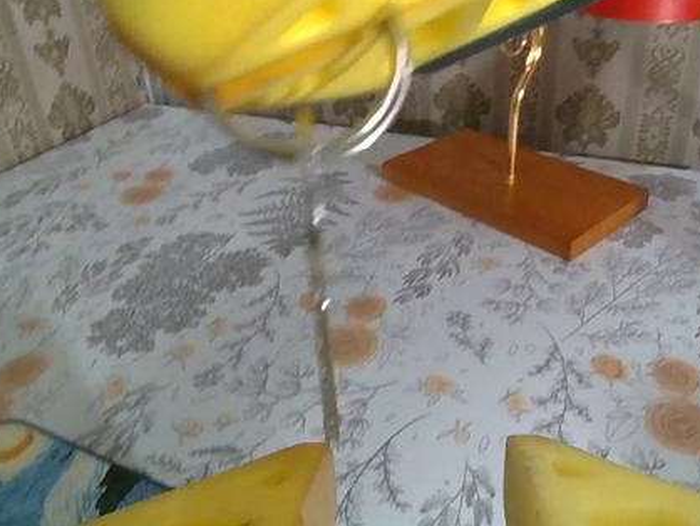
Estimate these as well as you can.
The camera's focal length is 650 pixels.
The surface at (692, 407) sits 35.4 cm from the camera.
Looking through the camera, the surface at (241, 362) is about 41.8 cm away.
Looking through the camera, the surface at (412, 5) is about 6.0 cm away.
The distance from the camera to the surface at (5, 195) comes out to 65.0 cm.
